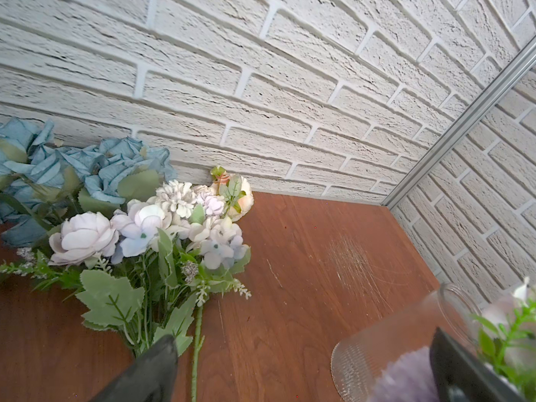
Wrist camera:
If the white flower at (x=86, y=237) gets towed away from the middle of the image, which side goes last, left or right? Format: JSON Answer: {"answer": "right"}
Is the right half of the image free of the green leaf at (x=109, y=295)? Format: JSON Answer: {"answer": "yes"}
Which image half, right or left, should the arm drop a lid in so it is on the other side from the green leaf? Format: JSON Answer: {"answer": "right"}
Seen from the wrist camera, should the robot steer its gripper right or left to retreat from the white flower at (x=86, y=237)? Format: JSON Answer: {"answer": "right"}
